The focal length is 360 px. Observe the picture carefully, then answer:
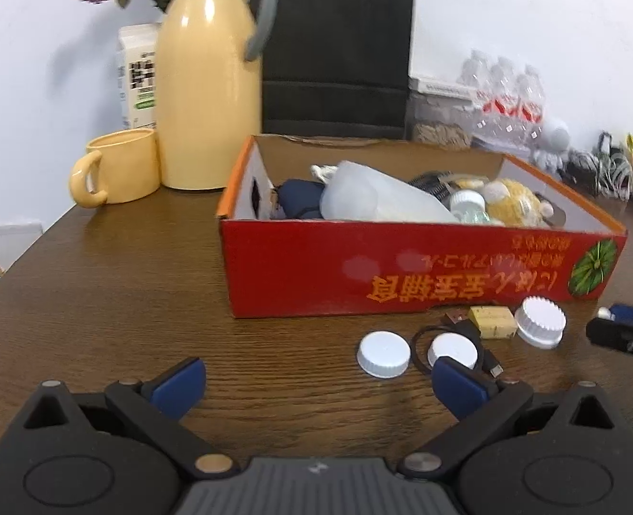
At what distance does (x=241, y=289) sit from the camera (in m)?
0.21

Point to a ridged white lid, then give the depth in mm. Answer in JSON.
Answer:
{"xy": [539, 321], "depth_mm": 206}

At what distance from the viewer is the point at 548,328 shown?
0.657 feet

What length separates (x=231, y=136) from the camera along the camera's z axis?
0.40 meters

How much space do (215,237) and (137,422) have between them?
263mm

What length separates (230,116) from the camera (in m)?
0.39

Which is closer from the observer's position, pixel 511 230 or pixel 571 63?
pixel 511 230

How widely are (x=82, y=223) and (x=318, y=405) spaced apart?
346 millimetres

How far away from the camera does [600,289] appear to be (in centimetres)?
24.8

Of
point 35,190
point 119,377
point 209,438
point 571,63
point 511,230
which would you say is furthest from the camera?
point 35,190

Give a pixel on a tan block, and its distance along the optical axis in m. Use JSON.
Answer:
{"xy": [493, 321], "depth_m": 0.212}

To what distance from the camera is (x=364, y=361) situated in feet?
0.62

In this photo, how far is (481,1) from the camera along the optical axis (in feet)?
1.66

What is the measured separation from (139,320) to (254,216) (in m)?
0.12

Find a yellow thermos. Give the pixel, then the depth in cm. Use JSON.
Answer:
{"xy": [209, 91], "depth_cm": 36.4}

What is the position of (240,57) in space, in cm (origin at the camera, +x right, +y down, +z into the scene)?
(-8.8, -23.1, 36.0)

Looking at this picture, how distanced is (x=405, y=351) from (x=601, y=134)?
86.1 centimetres

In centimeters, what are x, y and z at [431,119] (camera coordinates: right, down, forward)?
(18.3, -22.2, 52.2)

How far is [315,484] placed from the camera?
5.2cm

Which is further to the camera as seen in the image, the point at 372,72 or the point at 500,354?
the point at 372,72

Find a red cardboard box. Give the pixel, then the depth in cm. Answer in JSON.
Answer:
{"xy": [417, 267], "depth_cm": 21.2}

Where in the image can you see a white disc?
(455,351)
